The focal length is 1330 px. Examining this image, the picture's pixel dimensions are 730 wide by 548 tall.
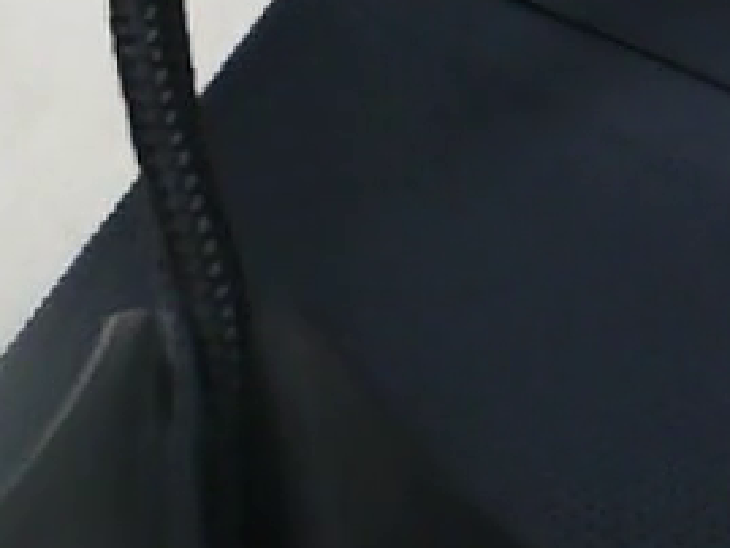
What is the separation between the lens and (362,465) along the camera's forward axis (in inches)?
3.52

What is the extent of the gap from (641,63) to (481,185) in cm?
2.7

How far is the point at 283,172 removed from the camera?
6.99 inches

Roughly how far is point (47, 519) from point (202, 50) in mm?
190

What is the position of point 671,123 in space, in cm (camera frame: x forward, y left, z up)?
(17.4, -3.9, 1.9)

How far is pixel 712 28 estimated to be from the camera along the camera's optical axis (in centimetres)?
17.9

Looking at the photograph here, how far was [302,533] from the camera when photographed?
3.18 inches

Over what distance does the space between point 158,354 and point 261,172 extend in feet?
0.250

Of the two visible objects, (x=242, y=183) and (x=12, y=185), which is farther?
(x=12, y=185)

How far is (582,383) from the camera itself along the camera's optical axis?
0.161 m

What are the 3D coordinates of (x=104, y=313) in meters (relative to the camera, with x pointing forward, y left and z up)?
(0.172, 0.034, -0.005)

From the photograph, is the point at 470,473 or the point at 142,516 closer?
the point at 142,516

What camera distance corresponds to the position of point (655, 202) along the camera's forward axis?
0.170 m

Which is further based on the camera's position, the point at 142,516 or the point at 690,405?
the point at 690,405

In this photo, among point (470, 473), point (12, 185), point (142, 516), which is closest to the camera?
point (142, 516)

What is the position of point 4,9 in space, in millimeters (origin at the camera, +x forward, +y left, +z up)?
(271, 76, 55)

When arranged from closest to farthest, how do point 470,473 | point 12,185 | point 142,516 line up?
point 142,516, point 470,473, point 12,185

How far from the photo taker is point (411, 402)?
0.162m

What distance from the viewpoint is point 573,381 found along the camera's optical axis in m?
0.162

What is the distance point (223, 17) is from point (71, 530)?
0.195 m

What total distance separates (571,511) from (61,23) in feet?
0.526

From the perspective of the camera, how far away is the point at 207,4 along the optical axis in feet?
0.870

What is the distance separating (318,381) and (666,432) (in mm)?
69
